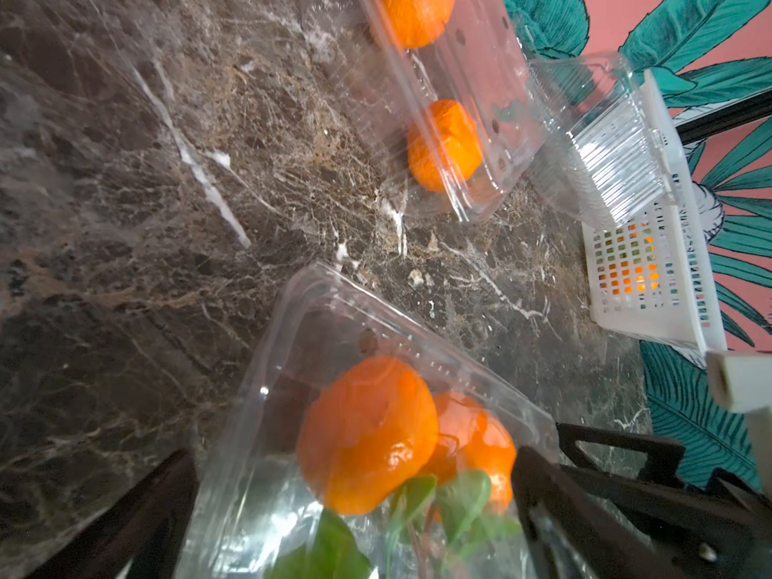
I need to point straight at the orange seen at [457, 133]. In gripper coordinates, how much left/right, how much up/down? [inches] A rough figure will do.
right 3; up 3
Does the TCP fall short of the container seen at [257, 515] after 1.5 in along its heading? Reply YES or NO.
NO
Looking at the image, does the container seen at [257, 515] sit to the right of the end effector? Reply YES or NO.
NO
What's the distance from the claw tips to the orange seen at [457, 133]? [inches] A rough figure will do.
8
